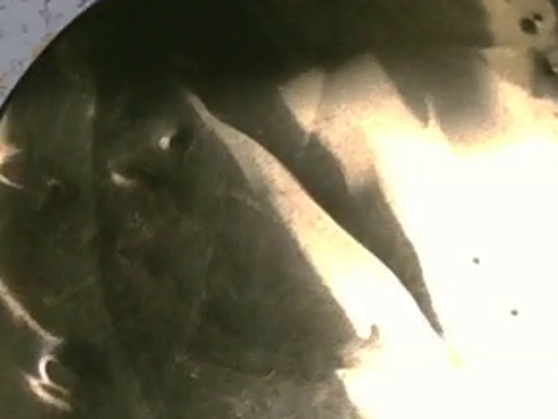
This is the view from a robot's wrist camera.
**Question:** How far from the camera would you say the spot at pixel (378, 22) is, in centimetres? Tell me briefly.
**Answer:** 9.6 centimeters or so.

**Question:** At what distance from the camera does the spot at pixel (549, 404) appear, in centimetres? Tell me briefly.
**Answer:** About 8.3 centimeters from the camera.

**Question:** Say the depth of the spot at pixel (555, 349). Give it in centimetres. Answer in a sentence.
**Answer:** The depth is 8.5 centimeters.

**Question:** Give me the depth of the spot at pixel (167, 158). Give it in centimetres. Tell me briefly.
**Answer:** About 9.4 centimeters from the camera.

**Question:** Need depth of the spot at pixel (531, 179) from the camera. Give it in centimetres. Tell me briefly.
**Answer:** About 8.9 centimeters.

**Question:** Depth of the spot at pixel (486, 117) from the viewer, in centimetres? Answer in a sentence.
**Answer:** It's about 9.1 centimeters away.

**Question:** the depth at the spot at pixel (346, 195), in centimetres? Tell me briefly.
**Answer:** Looks like 9.0 centimeters.

